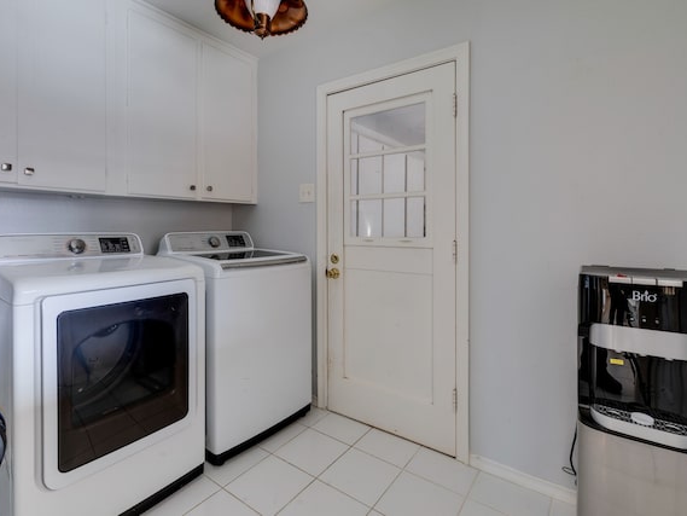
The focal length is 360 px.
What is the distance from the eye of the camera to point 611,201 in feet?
4.77

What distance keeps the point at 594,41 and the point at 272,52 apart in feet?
6.19

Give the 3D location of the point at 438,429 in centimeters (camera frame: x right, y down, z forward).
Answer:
(50, 90, 191)

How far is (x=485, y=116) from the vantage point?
1.72 m

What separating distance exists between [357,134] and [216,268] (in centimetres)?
115

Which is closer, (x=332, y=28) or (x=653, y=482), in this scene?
(x=653, y=482)

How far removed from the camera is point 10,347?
115 cm

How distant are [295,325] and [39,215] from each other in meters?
1.46

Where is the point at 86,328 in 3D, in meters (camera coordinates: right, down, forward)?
(-0.94, 0.26, 1.31)

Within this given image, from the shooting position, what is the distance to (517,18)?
1.62m

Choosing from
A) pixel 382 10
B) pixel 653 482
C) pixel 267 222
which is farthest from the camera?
pixel 267 222

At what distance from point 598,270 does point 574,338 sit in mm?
387

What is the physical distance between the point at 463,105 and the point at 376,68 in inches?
23.1

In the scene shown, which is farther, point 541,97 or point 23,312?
point 541,97

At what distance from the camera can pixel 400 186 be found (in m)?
2.02

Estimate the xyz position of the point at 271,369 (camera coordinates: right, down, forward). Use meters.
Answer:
(-0.40, 0.62, 1.99)

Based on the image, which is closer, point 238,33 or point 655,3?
point 655,3

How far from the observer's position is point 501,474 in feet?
5.67

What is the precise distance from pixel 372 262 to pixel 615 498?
55.1 inches

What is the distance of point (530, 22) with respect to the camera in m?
1.59

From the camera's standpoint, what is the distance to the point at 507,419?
171cm

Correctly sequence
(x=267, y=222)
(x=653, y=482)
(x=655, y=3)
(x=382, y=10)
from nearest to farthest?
1. (x=653, y=482)
2. (x=655, y=3)
3. (x=382, y=10)
4. (x=267, y=222)

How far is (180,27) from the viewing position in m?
2.07
